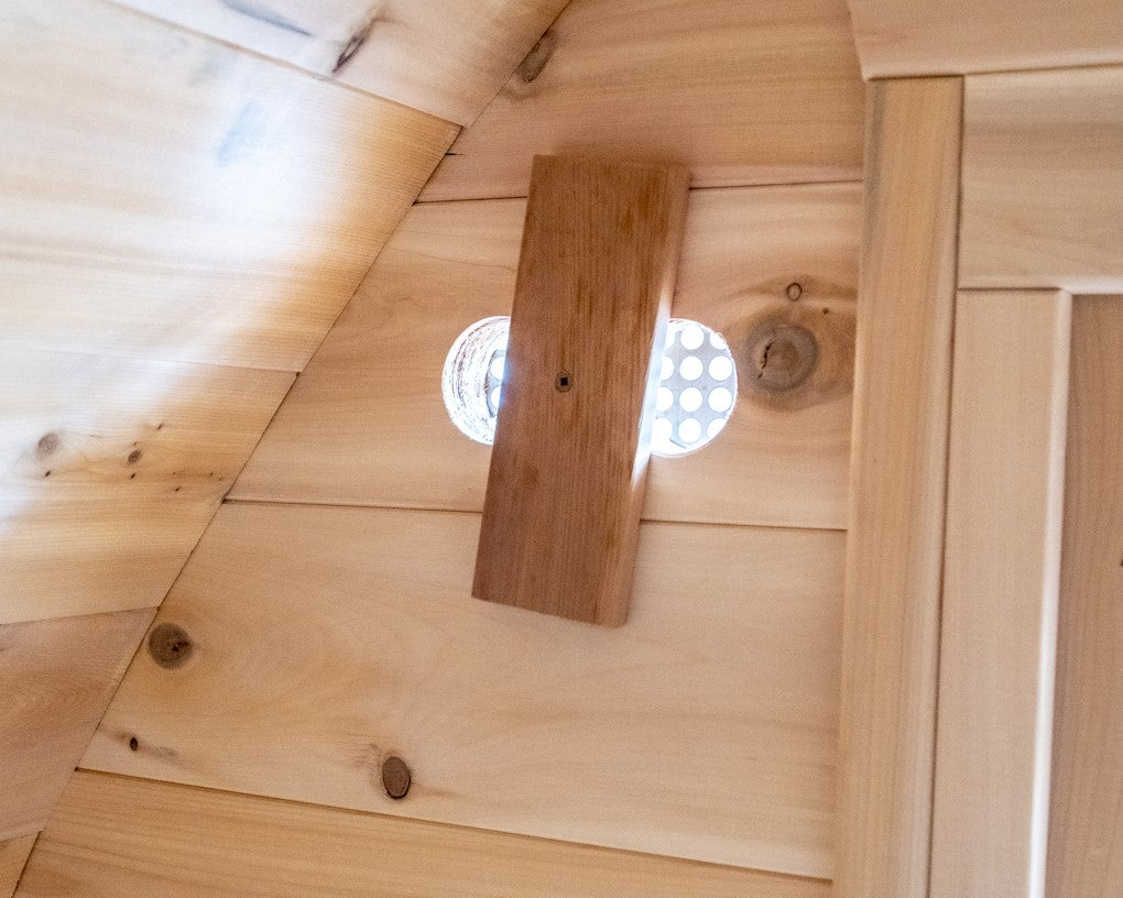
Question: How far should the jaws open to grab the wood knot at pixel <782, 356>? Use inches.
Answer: About 1.4 inches

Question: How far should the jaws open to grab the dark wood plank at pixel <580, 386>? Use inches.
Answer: About 2.7 inches

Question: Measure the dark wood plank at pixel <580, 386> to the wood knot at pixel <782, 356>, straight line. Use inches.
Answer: About 3.9 inches

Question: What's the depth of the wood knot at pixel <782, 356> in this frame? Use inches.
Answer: About 34.9 inches

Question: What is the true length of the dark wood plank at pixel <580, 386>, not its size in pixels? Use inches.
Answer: About 8.7 inches

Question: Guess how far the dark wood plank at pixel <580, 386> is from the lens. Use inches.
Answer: About 34.9 inches

